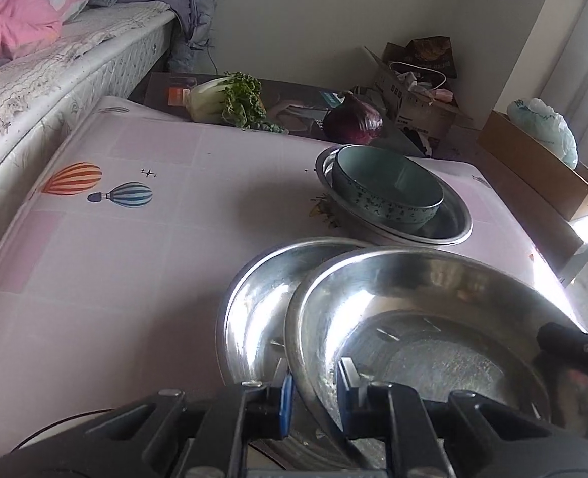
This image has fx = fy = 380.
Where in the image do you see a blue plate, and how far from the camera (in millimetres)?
Not in this picture

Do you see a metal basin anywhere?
Yes

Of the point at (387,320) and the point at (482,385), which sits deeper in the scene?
point at (387,320)

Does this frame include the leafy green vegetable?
Yes

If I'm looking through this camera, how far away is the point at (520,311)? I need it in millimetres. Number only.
194

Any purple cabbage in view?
Yes

